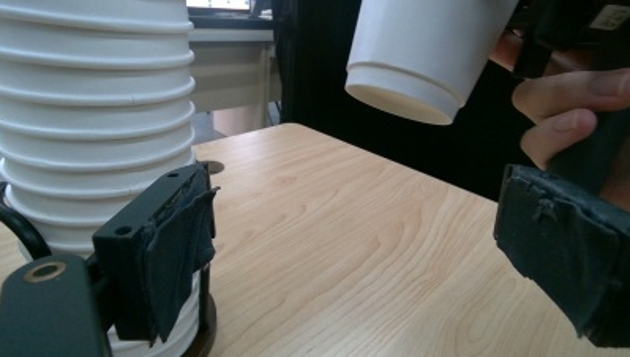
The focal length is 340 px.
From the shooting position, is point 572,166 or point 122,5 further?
point 572,166

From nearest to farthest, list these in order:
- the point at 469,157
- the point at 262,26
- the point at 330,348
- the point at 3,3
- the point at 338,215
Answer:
the point at 3,3 < the point at 330,348 < the point at 338,215 < the point at 469,157 < the point at 262,26

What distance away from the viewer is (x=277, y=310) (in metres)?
0.278

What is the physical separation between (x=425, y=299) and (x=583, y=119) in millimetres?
206

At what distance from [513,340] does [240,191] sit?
1.073 feet

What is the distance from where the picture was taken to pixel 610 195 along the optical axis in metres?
0.157

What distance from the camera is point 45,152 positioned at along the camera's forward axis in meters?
0.140

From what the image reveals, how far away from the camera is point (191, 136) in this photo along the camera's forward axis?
18.5cm

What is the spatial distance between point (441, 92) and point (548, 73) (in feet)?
0.249

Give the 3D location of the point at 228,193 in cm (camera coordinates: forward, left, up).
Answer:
(43.8, 11.0, -1.9)

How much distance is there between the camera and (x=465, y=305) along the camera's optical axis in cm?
29.9

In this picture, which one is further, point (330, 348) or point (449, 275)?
point (449, 275)

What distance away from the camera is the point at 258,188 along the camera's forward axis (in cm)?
45.2

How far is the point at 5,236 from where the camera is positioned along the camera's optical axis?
332mm

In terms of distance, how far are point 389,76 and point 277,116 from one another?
2.023 metres

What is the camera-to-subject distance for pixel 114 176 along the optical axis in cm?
15.0

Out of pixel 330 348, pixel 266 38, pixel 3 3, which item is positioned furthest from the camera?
pixel 266 38

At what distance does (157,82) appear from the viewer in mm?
149

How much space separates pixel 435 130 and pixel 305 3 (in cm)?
82.1

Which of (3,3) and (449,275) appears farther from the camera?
(449,275)

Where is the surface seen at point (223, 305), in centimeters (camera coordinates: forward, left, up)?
(27.9, 7.4, -10.3)

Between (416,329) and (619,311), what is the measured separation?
227 millimetres

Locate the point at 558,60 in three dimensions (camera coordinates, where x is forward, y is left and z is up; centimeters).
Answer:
(17.7, -12.8, 6.2)
